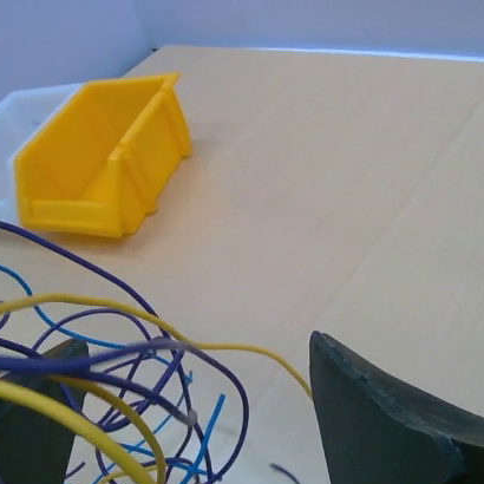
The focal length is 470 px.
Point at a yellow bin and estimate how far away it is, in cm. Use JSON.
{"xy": [95, 170], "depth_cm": 51.4}
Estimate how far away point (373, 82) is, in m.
0.492
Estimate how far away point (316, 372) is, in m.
0.138
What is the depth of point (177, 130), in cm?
46.3
